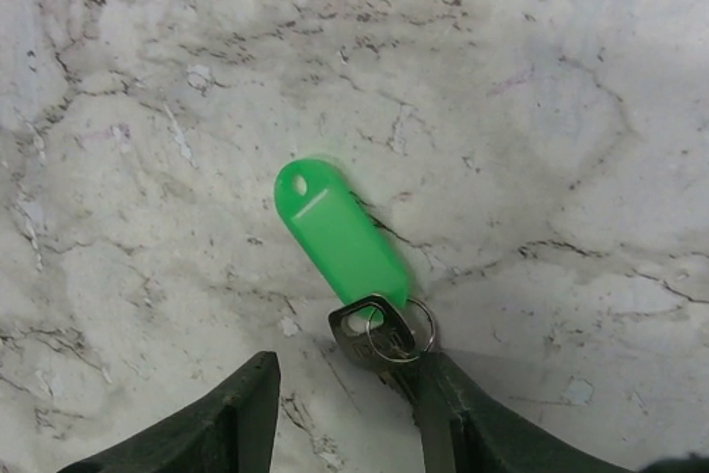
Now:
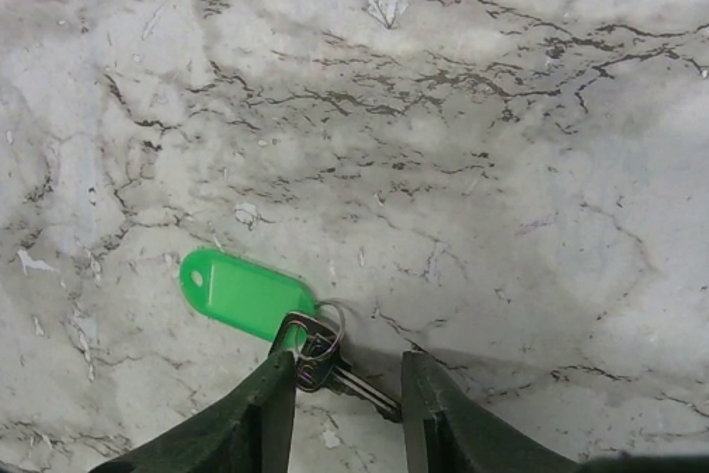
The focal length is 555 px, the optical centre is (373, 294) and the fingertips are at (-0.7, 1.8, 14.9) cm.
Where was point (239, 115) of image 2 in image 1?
out of view
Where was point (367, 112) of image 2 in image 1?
out of view
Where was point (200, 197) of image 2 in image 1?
[149, 59]
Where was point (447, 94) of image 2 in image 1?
out of view
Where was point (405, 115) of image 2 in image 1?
out of view
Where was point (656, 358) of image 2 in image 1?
[629, 231]
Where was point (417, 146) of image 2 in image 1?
out of view
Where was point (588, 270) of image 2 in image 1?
[563, 134]
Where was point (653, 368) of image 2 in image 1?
[625, 242]
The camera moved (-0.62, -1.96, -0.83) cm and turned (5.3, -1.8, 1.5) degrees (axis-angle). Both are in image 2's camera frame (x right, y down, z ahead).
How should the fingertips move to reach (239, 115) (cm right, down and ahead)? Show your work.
In image 1: out of view, so can't triangulate
Depth ≈ 15.7 cm
Right of the camera = (x − centre x) × depth / focal length = (239 − 373) × 15.7 / 555 = -3.8 cm
Down from the camera = (y − centre y) × depth / focal length = (115 − 294) × 15.7 / 555 = -5.1 cm
From the fingertips = (right, down, depth) − fingertips = (-3.8, -5.1, 15.7) − (-0.7, 1.8, 14.9) = (-3.1, -6.9, 0.8) cm
Would the fingertips close on that exact spot? no
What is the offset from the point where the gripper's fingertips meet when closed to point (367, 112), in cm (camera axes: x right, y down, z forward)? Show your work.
In image 1: out of view, so can't triangulate
Depth ≈ 14.3 cm
Right of the camera = (x − centre x) × depth / focal length = (367 − 373) × 14.3 / 555 = -0.2 cm
Down from the camera = (y − centre y) × depth / focal length = (112 − 294) × 14.3 / 555 = -4.7 cm
From the fingertips = (right, down, depth) − fingertips = (-0.2, -4.7, 14.3) − (-0.7, 1.8, 14.9) = (0.5, -6.5, -0.6) cm
Would the fingertips close on that exact spot? no
